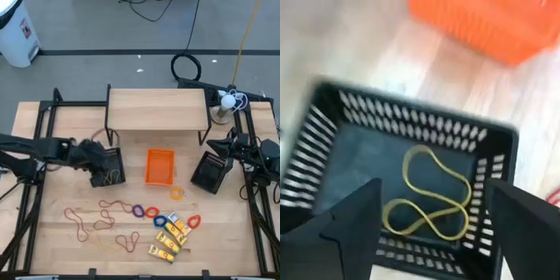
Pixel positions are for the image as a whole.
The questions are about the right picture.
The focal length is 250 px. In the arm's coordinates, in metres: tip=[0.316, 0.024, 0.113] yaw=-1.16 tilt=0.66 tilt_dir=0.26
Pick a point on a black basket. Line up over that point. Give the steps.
Black basket: pixel (393, 148)
Where the gripper would land: (406, 204)
Offset right in the image ≈ -0.013 m
Offset up in the image ≈ 0.050 m
Image right, in the arm's axes = (cos(yaw), sin(yaw)) = (cos(-1.16), sin(-1.16)) = (0.399, -0.917)
Image up, in the arm's axes = (-sin(yaw), cos(yaw)) = (0.917, 0.399)
Move = offset right * image right + offset up * image up = -0.013 * (0.399, -0.917) + 0.050 * (0.917, 0.399) = (0.041, 0.032) m
Target = tip + move = (0.316, 0.024) + (0.041, 0.032) = (0.357, 0.056) m
Distance to move = sqrt(0.041^2 + 0.032^2) = 0.052 m
Already lined up (within 0.02 m)? 0.052 >= 0.02, so no
